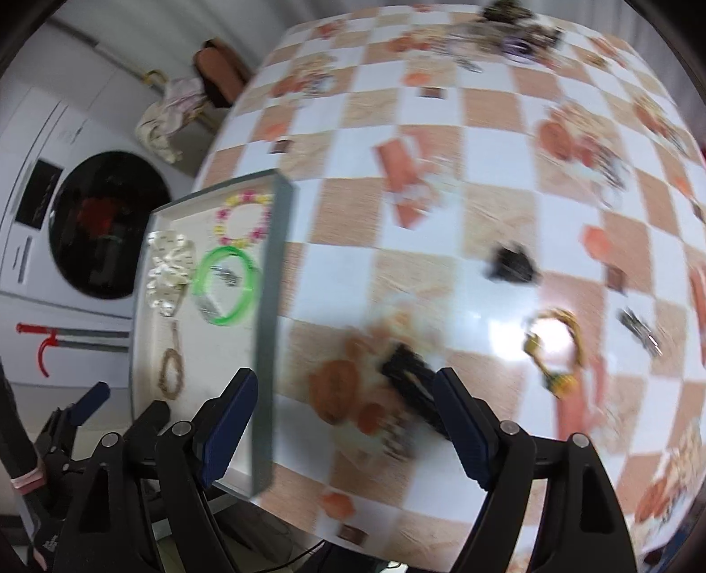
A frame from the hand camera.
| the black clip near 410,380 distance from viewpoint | 7.1 in. |
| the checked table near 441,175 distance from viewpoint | 8.3 in. |
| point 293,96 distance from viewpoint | 11.7 in. |
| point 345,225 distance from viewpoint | 9.0 in. |
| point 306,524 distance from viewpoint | 7.0 in. |
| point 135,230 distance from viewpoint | 27.7 in. |
